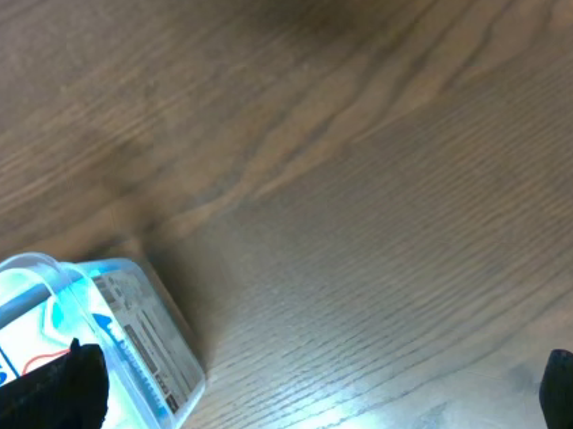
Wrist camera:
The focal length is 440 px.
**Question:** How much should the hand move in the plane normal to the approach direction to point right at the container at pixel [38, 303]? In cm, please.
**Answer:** Left: 18.6 cm, then down: 9.4 cm.

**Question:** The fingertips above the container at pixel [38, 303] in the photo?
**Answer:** No.

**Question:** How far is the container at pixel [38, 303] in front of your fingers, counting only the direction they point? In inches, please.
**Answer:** 6.4 in.

